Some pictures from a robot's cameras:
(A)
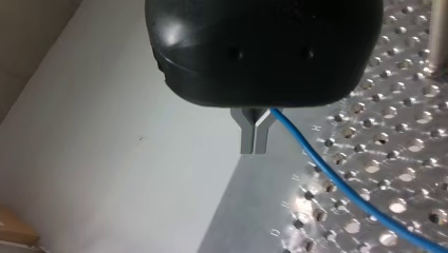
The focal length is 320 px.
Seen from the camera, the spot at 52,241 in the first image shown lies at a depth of 1.29m.
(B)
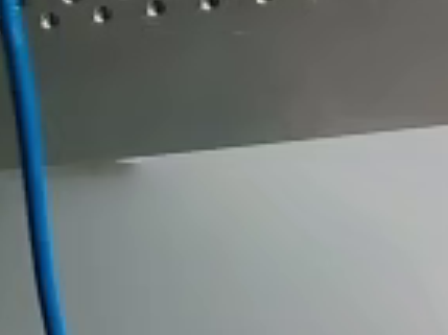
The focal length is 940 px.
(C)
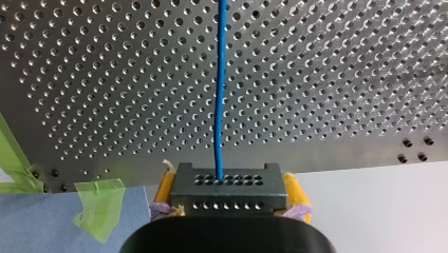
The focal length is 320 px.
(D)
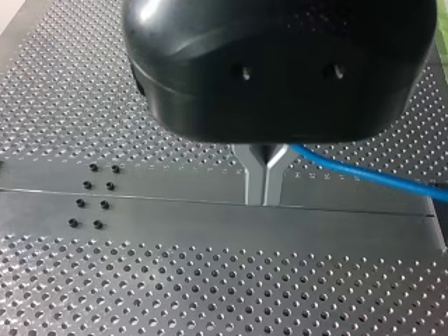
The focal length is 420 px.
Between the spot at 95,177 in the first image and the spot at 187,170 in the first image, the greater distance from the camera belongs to the spot at 95,177 in the first image.
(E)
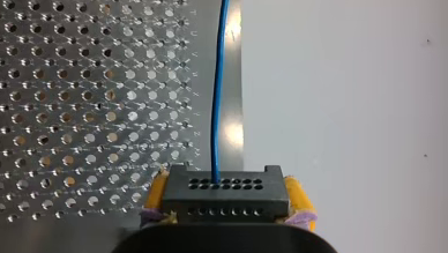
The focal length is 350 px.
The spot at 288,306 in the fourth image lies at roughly 0.45m from the camera.
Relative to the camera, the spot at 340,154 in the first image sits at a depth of 0.22m.
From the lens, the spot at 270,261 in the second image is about 0.62m away.
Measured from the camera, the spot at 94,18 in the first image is 2.02m away.
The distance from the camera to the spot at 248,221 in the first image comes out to 0.22m.
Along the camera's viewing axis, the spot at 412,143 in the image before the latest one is 0.61m out.
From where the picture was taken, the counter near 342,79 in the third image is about 0.38m away.
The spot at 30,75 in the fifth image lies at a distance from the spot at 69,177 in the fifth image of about 0.10m.
